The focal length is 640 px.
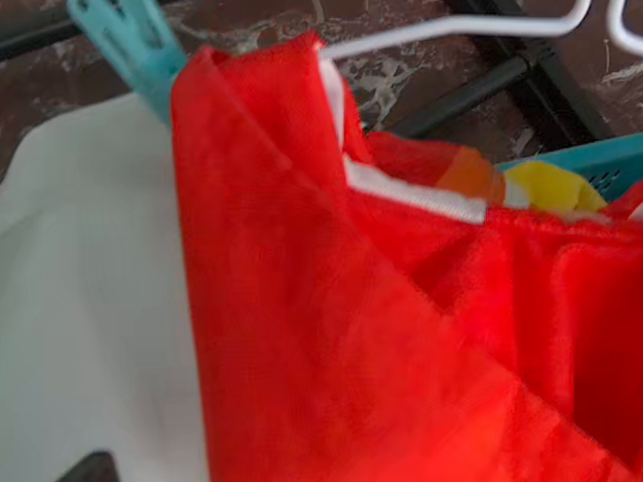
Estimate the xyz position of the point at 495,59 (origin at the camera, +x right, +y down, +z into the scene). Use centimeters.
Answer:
(14.0, -13.6, 48.1)

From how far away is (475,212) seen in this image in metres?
0.184

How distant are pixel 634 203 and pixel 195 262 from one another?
0.130 metres

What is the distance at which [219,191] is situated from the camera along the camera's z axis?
0.545ft

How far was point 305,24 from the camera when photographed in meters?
0.467

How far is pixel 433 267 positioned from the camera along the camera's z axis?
0.592 feet

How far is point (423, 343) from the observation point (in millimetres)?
154

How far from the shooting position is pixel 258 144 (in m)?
0.162

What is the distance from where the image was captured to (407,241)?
0.181 meters

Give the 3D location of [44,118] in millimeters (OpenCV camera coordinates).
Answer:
(-161, -72, 411)

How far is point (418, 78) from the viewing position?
0.474 meters

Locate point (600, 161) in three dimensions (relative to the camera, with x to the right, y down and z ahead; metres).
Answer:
(0.168, -0.044, 0.359)

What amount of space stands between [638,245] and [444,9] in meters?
0.371

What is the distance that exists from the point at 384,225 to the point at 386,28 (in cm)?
33.7

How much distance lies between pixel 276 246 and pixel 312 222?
0.011 m

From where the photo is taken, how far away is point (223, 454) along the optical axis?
0.164m

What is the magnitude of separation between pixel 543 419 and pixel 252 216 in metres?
0.084
